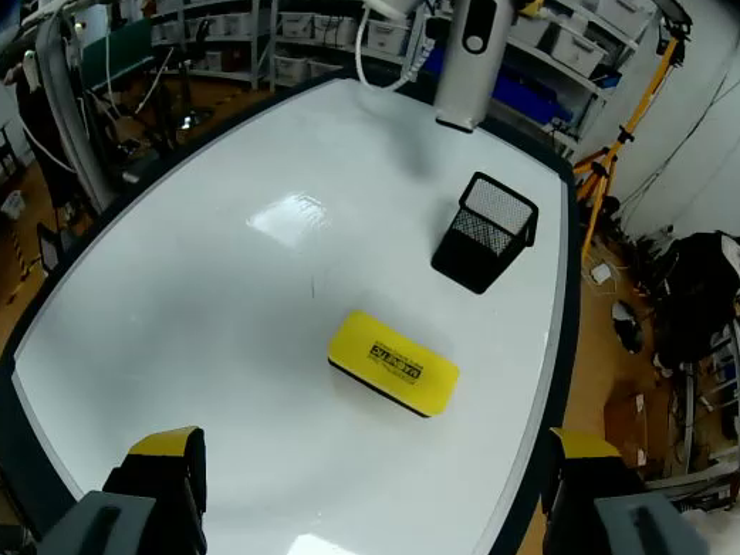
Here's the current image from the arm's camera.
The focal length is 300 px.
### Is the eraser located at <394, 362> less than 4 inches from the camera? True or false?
false

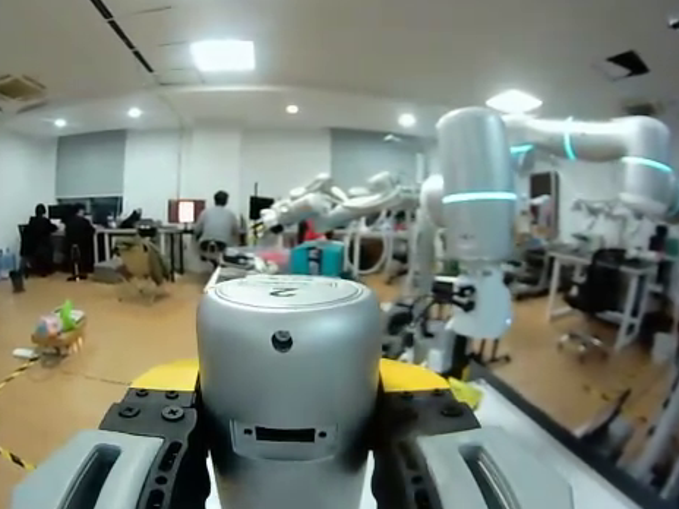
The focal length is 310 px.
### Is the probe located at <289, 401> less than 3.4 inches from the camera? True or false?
true

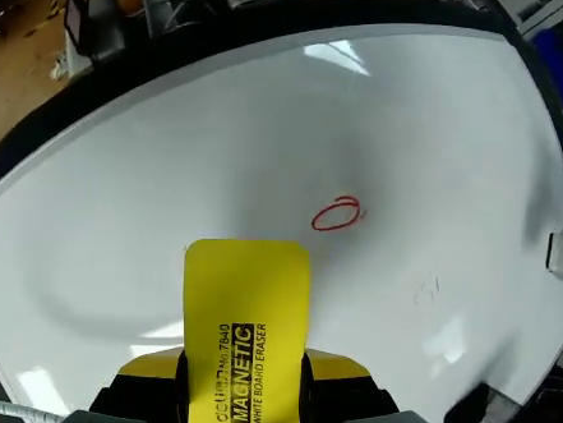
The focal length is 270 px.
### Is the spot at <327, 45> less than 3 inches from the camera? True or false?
false

